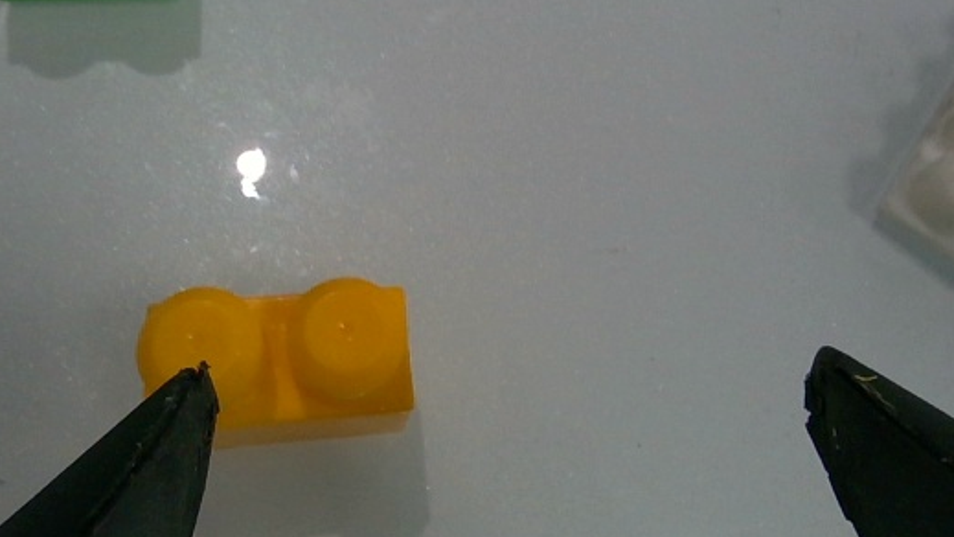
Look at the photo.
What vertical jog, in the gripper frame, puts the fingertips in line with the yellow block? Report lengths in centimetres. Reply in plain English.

4.5 centimeters down relative to the gripper axis.

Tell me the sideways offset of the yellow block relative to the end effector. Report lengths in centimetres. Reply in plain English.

Around 4.2 centimeters to the left.

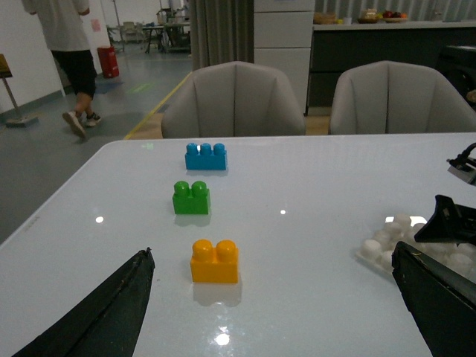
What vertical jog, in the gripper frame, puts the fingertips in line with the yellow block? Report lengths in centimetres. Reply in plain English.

22.0 centimeters down relative to the gripper axis.

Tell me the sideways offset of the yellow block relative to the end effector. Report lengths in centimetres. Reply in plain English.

Around 3.9 centimeters to the left.

